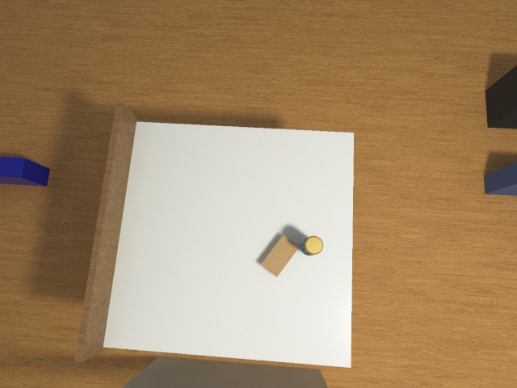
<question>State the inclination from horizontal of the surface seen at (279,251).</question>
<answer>0°</answer>
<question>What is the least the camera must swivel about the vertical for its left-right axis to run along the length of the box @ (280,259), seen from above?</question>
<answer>52°</answer>
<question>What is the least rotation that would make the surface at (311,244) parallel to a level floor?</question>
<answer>1°</answer>
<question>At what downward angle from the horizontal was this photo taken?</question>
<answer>78°</answer>
